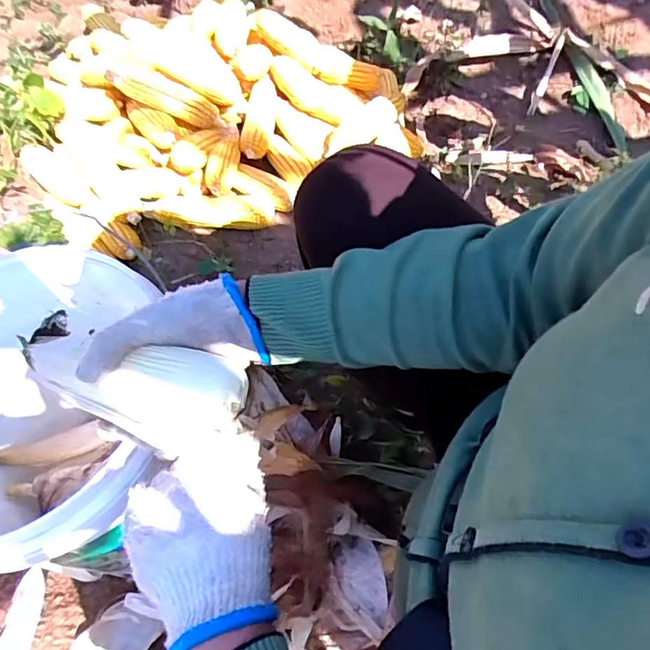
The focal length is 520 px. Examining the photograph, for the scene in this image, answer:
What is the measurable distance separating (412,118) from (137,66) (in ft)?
1.84

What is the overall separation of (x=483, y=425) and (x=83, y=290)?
49.5 centimetres

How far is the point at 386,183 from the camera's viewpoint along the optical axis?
0.39m

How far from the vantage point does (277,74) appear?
958 millimetres

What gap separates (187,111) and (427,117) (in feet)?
1.67

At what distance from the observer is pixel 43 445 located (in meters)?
0.70

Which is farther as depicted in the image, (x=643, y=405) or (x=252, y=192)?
(x=252, y=192)

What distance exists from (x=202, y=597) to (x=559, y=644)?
209 mm

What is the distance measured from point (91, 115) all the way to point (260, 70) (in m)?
0.32

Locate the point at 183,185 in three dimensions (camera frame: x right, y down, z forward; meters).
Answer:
(-0.246, -0.242, 0.911)

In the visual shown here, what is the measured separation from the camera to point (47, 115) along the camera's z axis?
88.2 cm

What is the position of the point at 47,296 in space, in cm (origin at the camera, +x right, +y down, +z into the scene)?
(-33.0, -3.4, 62.4)

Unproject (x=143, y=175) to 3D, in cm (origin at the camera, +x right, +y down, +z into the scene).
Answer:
(-31.6, -26.0, 91.0)

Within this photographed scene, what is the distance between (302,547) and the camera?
26.49 inches

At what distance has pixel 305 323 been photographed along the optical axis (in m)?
0.37

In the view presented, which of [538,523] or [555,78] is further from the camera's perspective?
[555,78]

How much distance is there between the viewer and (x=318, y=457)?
2.498 feet

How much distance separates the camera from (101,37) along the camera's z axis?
1.05 meters

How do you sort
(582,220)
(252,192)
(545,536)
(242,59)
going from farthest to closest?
(242,59), (252,192), (582,220), (545,536)

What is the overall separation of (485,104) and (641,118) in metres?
0.30

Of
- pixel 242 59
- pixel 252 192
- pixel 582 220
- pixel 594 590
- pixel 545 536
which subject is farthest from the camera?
pixel 242 59

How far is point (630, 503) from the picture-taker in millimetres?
172

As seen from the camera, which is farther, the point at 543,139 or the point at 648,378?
the point at 543,139
